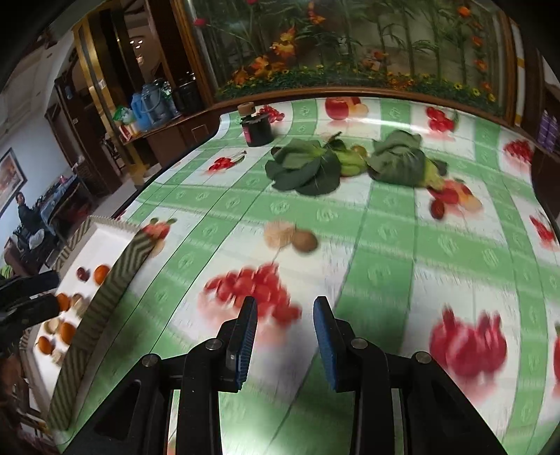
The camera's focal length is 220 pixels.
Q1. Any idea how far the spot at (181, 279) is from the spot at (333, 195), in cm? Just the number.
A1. 20.1

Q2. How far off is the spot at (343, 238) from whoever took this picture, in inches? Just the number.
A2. 8.1

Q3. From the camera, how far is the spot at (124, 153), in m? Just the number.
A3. 1.654

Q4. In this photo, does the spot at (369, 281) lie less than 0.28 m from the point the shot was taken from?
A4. Yes.

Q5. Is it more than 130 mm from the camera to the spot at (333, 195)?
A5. Yes.

